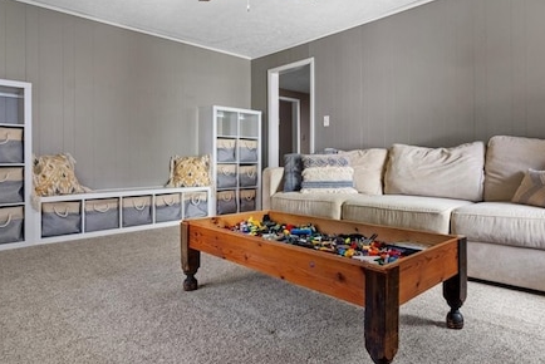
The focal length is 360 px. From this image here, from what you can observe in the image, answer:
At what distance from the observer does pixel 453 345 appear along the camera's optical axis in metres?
1.44

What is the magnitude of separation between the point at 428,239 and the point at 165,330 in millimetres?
1254

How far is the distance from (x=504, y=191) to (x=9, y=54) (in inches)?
171

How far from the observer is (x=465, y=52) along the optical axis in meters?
2.98

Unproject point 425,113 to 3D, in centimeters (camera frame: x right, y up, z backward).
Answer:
(147, 66, -332)

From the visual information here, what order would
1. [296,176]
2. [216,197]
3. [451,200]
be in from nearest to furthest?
[451,200], [296,176], [216,197]

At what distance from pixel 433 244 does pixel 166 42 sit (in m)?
3.98

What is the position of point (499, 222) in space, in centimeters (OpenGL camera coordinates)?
(128, -23, -196)

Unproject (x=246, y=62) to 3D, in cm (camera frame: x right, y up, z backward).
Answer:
(-35, 174, -521)

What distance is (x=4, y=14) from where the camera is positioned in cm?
345

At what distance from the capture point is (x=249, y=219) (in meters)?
2.43

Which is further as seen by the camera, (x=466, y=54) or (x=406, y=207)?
(x=466, y=54)

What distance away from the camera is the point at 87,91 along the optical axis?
394cm

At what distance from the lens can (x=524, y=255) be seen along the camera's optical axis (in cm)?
191

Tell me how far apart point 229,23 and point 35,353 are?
11.2 ft

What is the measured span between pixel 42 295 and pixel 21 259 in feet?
3.32

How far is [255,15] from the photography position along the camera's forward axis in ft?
12.2

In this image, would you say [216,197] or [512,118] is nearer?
[512,118]

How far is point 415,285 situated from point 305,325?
589 mm

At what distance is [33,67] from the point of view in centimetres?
362

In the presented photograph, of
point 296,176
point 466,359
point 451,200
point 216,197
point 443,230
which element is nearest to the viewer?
point 466,359

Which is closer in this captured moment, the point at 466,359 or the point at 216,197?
the point at 466,359

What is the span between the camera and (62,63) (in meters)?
3.78
